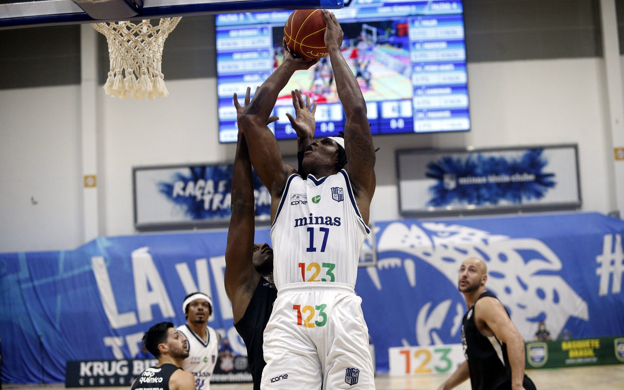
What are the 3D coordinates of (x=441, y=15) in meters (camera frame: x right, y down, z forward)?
(2.64, -3.67, 11.87)

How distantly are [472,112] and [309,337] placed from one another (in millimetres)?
11060

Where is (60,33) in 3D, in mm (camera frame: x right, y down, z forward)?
(-5731, -3675, 13227)

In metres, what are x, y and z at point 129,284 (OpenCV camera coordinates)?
(-3.53, 1.73, 11.22)

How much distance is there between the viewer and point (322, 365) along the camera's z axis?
264 centimetres

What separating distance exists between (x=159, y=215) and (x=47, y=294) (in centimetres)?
266

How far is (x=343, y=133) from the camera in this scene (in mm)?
3182

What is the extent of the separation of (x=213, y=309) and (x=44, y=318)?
3.33 m

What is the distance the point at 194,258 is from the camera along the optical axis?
37.0ft

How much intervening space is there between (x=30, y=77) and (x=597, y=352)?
13.1 meters

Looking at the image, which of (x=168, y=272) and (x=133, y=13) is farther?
(x=168, y=272)

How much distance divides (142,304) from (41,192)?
13.1 feet

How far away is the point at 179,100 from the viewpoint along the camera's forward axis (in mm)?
12930

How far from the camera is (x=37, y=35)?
521 inches

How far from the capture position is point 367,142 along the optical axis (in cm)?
289

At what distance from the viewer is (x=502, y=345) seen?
4.28 meters

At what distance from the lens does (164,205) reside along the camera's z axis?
40.8 ft

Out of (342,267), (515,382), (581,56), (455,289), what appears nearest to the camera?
(342,267)

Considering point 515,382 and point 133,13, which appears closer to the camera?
point 133,13

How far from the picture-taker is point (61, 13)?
341cm

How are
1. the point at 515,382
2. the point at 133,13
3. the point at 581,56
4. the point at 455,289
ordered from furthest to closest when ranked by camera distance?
the point at 581,56, the point at 455,289, the point at 515,382, the point at 133,13

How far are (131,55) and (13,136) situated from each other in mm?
10405
